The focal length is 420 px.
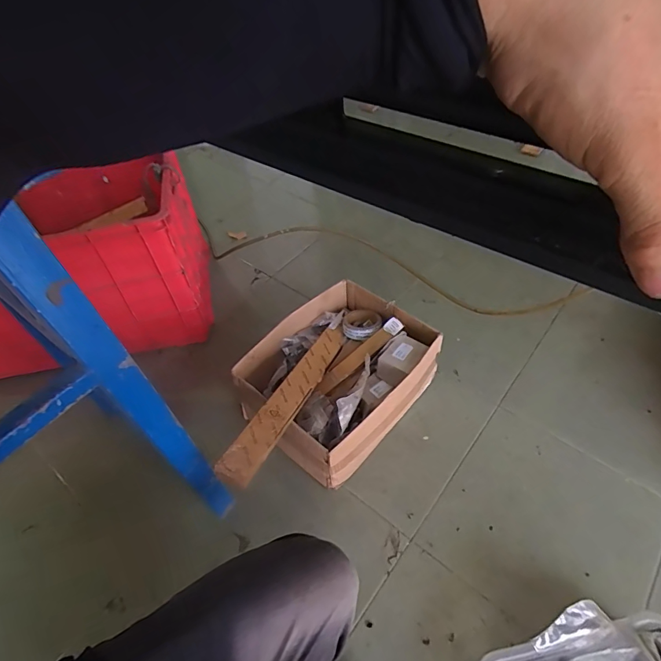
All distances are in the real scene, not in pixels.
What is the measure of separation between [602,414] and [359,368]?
0.627m

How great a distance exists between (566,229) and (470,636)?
836 mm

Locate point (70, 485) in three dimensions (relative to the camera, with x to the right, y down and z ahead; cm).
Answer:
(-66.2, 39.8, 105.1)

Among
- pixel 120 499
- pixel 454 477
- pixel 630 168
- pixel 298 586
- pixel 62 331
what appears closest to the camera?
pixel 630 168

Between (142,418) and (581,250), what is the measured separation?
61.1 cm

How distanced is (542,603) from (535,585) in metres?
0.031

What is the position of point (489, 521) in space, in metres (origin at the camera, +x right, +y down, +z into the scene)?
(0.343, 0.413, 0.881)

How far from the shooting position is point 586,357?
45.16 inches

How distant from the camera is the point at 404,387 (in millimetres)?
907

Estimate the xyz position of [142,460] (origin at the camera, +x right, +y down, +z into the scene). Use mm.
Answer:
(-501, 349, 1104)

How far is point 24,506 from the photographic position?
39.92 inches

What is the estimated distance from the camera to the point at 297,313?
3.501 ft

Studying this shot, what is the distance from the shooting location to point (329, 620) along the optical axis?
547mm

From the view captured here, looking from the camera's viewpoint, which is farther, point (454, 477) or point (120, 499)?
point (120, 499)

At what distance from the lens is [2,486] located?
1.008 meters

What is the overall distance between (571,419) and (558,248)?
0.988m

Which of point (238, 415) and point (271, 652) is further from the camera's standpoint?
point (238, 415)

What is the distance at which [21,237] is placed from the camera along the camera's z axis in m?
0.399

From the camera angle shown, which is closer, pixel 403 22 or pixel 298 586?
pixel 403 22

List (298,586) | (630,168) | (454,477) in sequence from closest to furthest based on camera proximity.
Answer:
(630,168) < (298,586) < (454,477)

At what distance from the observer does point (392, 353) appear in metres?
0.966

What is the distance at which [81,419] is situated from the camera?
1.057m

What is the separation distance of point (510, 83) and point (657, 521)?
1.076 meters
